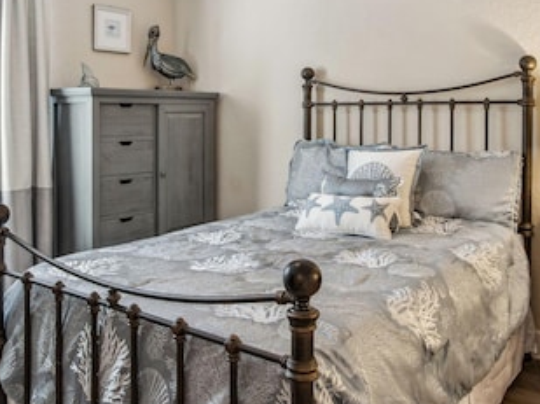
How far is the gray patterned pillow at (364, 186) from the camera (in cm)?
274.8
